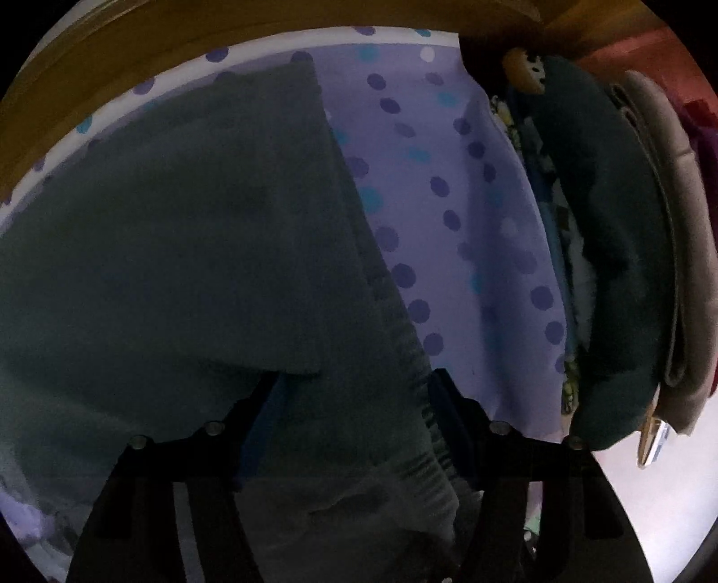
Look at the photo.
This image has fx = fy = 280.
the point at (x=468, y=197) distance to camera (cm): 16.8
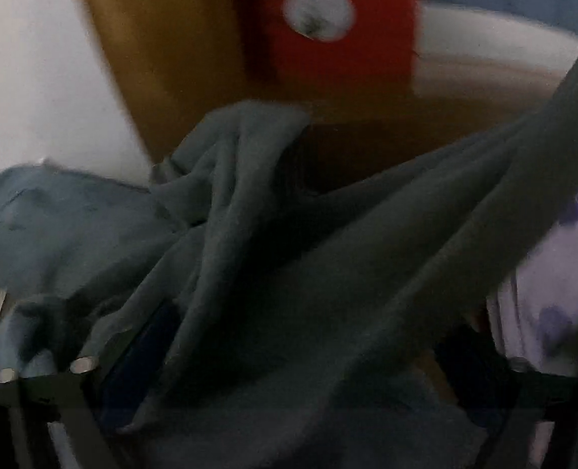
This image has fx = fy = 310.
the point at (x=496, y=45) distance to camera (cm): 23.6
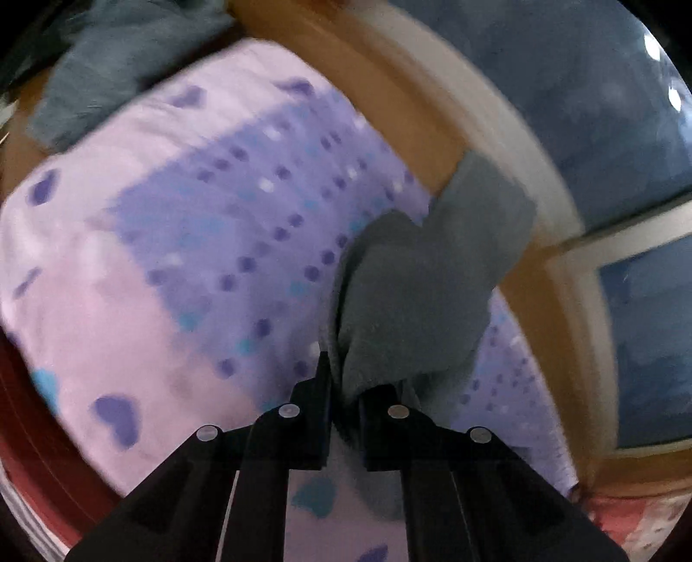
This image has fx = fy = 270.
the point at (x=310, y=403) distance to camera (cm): 8.0
